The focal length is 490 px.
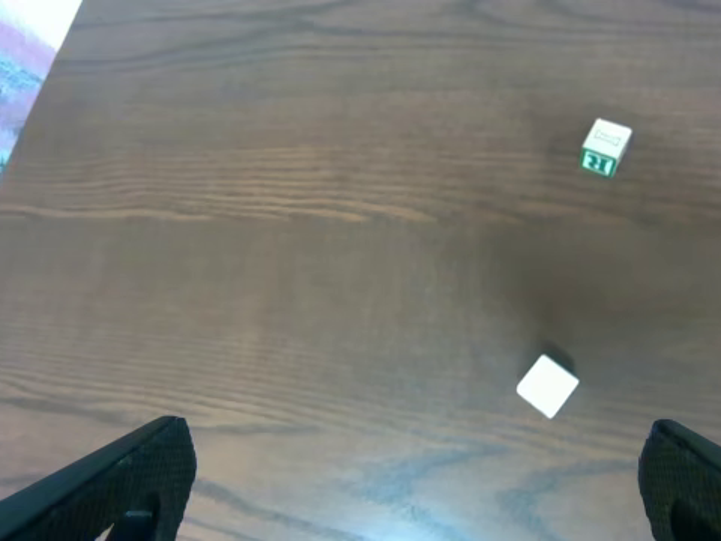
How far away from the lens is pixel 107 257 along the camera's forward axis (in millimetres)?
511

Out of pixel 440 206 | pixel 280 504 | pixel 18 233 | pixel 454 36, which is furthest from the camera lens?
pixel 18 233

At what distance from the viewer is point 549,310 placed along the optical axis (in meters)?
0.365

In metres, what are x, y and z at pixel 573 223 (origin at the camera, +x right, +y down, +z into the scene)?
(0.174, -0.039, 0.383)

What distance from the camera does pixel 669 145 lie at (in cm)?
38.3

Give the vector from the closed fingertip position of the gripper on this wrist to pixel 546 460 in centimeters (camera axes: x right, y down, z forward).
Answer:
(12.0, 9.9, 23.4)

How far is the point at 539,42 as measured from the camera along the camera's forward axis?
1.499 feet

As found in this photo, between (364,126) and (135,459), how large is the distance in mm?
435

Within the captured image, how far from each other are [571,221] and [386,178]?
0.553ft

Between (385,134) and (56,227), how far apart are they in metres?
0.361

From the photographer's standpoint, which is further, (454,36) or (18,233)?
(18,233)

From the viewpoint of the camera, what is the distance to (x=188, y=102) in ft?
1.839

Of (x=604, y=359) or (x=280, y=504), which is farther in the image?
(x=280, y=504)

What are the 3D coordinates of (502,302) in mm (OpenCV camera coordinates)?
(113, 26, 377)

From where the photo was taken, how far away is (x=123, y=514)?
8.0 centimetres

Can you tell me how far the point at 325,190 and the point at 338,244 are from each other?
0.060m

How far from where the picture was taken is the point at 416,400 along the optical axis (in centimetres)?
37.0

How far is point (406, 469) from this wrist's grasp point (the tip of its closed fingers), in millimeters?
284

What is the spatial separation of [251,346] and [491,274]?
212mm

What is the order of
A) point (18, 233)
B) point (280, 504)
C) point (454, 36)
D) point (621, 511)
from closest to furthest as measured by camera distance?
1. point (621, 511)
2. point (280, 504)
3. point (454, 36)
4. point (18, 233)

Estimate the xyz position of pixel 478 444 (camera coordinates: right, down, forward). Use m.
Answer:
(0.086, 0.126, 0.346)

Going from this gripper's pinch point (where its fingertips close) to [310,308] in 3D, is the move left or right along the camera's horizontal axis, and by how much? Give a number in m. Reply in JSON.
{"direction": "left", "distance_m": 0.051}

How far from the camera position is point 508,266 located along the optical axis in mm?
387

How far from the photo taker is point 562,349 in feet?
1.153

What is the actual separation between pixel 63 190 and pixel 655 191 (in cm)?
59.3

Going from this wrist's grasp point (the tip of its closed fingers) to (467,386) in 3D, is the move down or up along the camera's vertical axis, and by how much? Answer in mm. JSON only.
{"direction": "down", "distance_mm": 54}

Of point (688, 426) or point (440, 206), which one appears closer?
point (688, 426)
